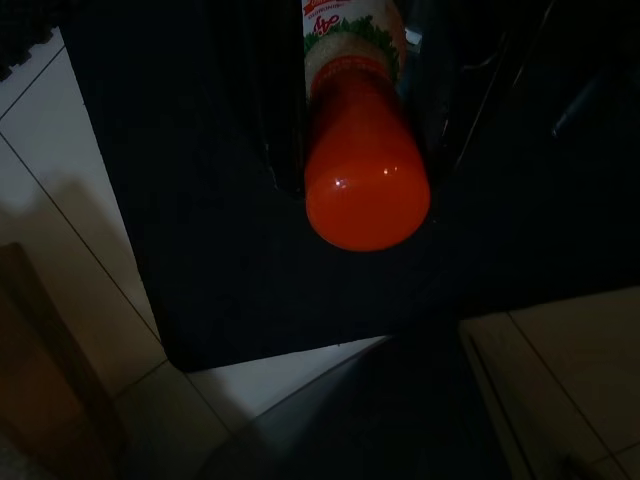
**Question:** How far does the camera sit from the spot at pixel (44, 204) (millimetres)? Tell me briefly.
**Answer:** That's 775 millimetres.

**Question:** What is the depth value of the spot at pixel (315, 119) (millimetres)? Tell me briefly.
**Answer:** Estimated at 85 millimetres.

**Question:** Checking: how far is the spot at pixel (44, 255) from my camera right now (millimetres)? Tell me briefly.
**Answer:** 799 millimetres.

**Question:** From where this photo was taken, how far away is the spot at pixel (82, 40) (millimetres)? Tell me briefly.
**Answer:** Roughly 696 millimetres from the viewpoint.

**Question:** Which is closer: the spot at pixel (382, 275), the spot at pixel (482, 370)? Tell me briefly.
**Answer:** Closer: the spot at pixel (482, 370)

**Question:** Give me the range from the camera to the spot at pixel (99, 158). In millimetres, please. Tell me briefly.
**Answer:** 730 millimetres from the camera.

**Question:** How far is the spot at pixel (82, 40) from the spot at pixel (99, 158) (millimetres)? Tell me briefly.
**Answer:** Around 203 millimetres, point to point.

